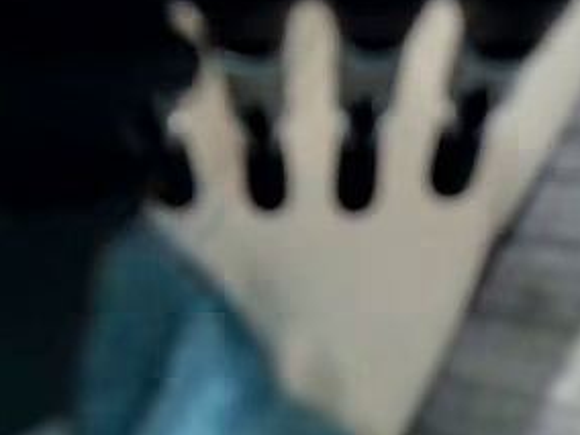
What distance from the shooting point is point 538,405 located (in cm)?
35.5

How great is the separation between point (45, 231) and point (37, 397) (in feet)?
0.07

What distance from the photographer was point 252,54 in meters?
0.11

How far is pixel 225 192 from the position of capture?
24.3 cm

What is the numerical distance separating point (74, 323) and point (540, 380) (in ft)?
1.14

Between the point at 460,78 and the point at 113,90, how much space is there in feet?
0.21

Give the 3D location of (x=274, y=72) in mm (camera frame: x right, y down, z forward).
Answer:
(-2, -25, 116)

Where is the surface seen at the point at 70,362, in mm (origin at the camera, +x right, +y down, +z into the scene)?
(-26, 17, 77)

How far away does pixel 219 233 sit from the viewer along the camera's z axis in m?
0.24

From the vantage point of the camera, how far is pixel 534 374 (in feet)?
1.21

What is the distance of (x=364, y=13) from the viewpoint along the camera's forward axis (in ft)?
0.30

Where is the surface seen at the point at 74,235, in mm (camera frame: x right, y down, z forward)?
(-22, 2, 67)

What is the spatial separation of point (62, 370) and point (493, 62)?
76 mm

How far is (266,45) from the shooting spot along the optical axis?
10.7 cm

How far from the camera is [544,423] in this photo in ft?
1.14

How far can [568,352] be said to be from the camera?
365 mm
